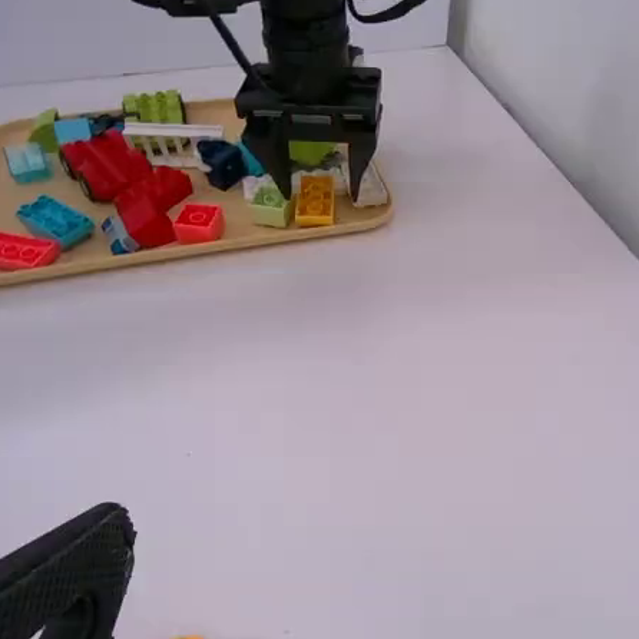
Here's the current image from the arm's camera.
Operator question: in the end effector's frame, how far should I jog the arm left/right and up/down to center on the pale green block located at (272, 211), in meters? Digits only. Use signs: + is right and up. (-0.113, -0.050)
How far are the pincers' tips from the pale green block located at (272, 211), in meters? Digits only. 0.430
